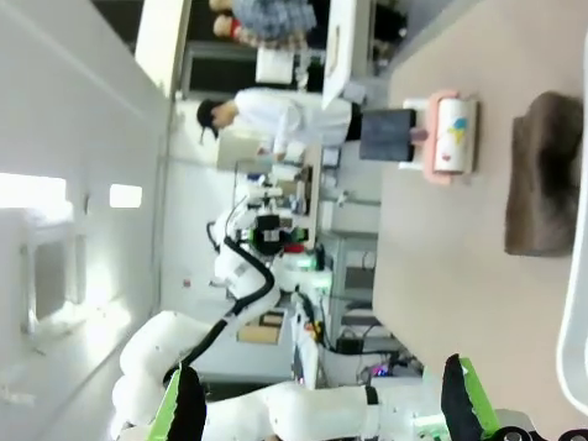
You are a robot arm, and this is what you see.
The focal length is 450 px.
Of the point at (105, 356) and the point at (193, 269), the camera is farther from the point at (193, 269).
Out of the point at (204, 30) and the point at (114, 185), the one further from the camera is the point at (204, 30).
The depth of the point at (127, 311) is four hundred forty-three centimetres.
The segment joining the point at (101, 105) and the point at (114, 185) has a length of seventy-nine centimetres.
The camera sees the point at (101, 105) at a depth of three hundred sixty-one centimetres.
The depth of the point at (581, 35) is thirty-seven centimetres.
